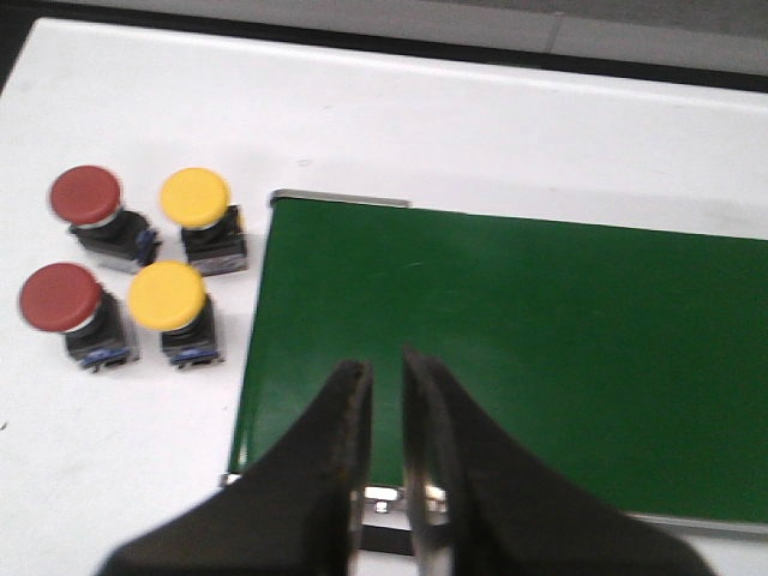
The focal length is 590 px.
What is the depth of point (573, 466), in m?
0.275
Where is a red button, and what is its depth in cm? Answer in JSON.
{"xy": [60, 297], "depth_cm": 29.2}
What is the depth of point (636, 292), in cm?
31.7
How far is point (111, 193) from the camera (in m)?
0.319
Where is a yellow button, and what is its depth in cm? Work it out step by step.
Position in the image: (166, 294)
Opposite edges: (160, 261), (171, 329)
Apparent size = √((171 - 160)² + (329 - 261)²) = 69 px
Real size ≈ 3.6 cm
Depth = focal length × real size / apparent size = 590 × 3.6 / 69 = 30.8 cm
